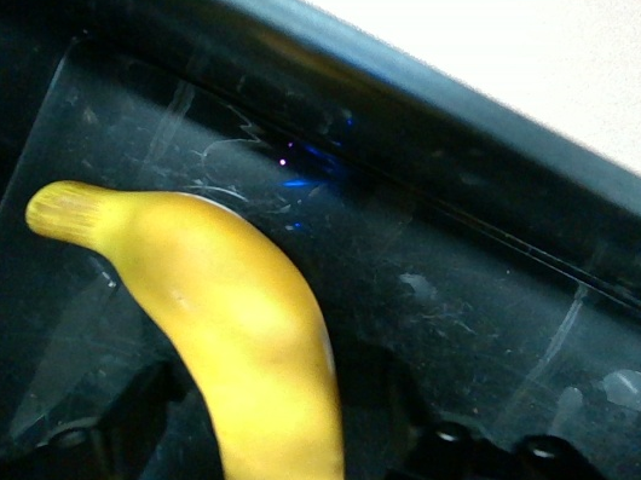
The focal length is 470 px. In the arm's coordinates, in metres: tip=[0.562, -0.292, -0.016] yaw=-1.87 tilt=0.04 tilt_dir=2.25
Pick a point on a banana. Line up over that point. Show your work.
Banana: at (232, 302)
Spot straight below the gripper: (277, 381)
Error right in the picture ~ -0.006 m
Error up in the picture ~ 0.044 m
Picture right, in the arm's axes = (cos(yaw), sin(yaw)) = (cos(-1.87), sin(-1.87)) = (-0.295, -0.956)
Picture up, in the arm's axes = (-sin(yaw), cos(yaw)) = (0.956, -0.295)
Move = error right * picture right + error up * picture up = -0.006 * (-0.295, -0.956) + 0.044 * (0.956, -0.295) = (0.044, -0.007) m
Goal = tip + move = (0.562, -0.292) + (0.044, -0.007) = (0.606, -0.299) m
Length of the move = sqrt(0.044**2 + (-0.007)**2) = 0.045 m
Lined up before the move (within 0.02 m)? 0.045 >= 0.02, so no
